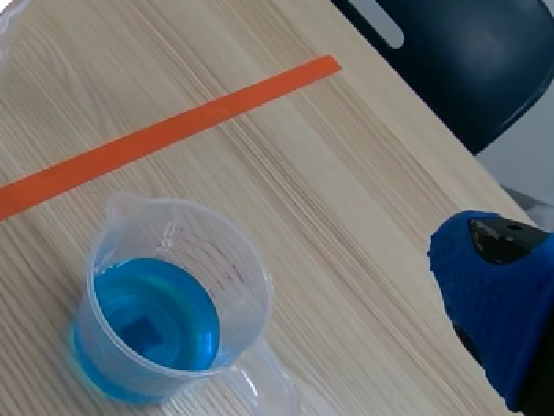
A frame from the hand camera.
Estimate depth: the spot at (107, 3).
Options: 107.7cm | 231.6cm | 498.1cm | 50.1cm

50.1cm

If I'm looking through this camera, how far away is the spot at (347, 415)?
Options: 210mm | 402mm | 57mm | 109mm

402mm

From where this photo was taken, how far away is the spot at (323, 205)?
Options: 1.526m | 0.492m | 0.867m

0.492m

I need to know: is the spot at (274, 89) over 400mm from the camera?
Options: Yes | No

Yes

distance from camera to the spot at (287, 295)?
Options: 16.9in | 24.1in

16.9in

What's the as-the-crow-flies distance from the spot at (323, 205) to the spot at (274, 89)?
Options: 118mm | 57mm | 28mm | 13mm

118mm

